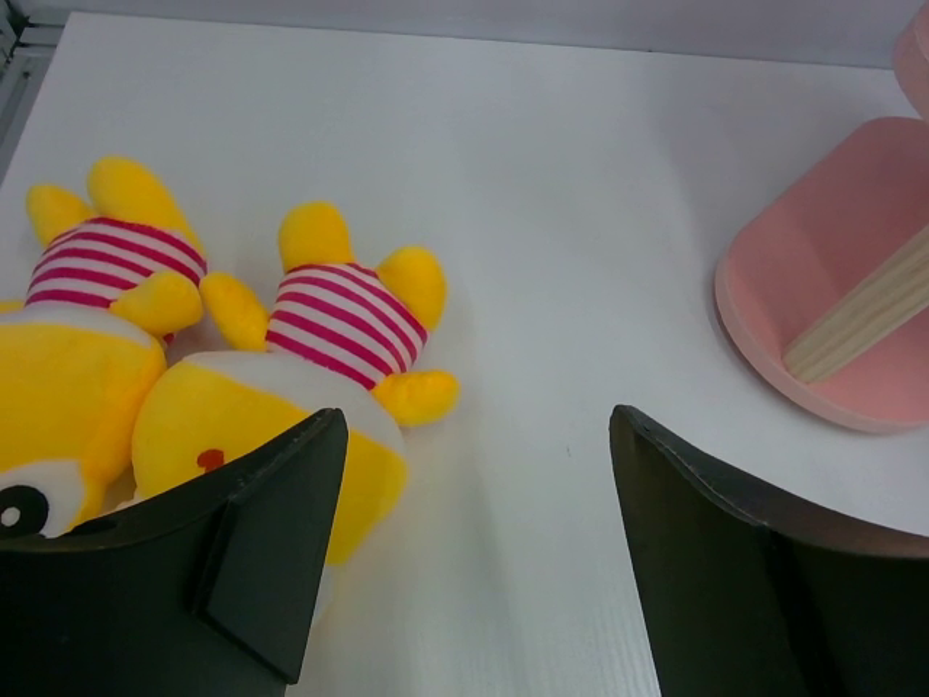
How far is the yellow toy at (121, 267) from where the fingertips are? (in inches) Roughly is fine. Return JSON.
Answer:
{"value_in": 9}
